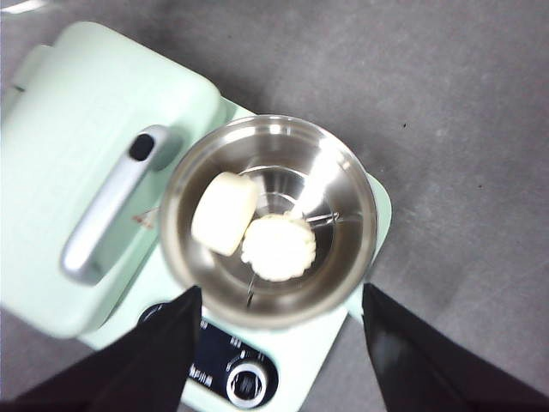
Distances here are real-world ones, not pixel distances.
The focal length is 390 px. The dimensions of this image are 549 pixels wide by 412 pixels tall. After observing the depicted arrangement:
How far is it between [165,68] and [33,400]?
0.320 metres

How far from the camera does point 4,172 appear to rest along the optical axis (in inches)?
12.92

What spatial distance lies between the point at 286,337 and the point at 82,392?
28.5cm

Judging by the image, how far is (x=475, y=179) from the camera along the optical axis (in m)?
0.417

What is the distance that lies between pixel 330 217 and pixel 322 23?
0.849ft

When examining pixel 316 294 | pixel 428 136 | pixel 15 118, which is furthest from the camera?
pixel 428 136

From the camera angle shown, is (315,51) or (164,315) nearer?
(164,315)

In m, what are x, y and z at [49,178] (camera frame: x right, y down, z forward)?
(-0.195, -0.022, 0.327)

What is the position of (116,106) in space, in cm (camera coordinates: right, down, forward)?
(-14.2, -8.5, 33.5)

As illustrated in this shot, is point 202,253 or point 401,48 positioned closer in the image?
point 202,253

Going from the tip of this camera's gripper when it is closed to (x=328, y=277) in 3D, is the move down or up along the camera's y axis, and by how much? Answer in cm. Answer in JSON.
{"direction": "down", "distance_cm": 2.4}

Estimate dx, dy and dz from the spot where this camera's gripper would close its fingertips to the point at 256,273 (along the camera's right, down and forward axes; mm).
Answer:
(-20, 23, 174)

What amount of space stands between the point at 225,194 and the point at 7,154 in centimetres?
20.0

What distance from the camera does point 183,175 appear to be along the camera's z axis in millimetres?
274

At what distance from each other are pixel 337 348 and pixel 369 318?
30.2 centimetres

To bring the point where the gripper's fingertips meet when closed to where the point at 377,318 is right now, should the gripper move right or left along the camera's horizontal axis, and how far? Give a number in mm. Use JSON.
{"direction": "right", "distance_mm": 25}

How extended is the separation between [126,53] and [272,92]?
15.5 cm

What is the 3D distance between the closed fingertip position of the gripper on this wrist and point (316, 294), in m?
0.156

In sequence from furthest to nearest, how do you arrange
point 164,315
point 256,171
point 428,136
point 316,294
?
point 428,136, point 256,171, point 316,294, point 164,315

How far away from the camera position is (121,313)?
1.125 ft

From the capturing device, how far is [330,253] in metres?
0.299

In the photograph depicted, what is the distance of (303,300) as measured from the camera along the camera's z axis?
0.898ft

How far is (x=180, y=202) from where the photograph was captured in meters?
0.281

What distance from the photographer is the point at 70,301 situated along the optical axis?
313mm

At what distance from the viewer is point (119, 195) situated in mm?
289

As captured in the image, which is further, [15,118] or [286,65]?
[286,65]

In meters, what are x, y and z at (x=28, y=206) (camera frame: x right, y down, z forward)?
(-0.210, 0.001, 0.323)
